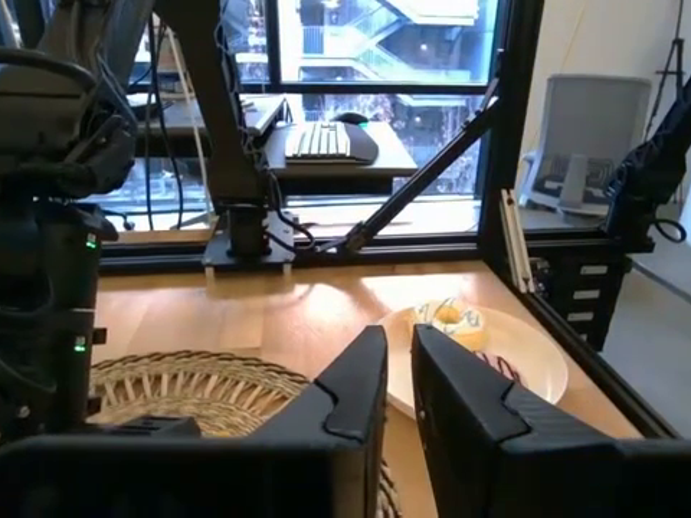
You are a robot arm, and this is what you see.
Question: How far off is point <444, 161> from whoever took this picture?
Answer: 25.7 inches

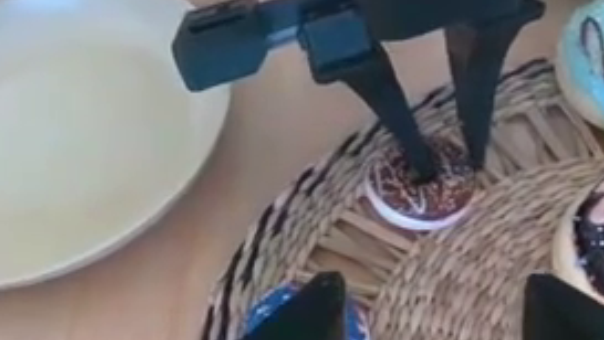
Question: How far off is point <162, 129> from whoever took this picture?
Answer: 14.3 inches

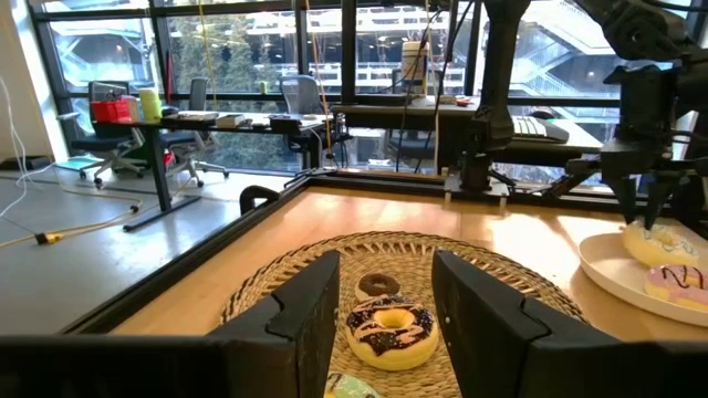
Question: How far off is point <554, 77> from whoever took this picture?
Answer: 116.2 inches

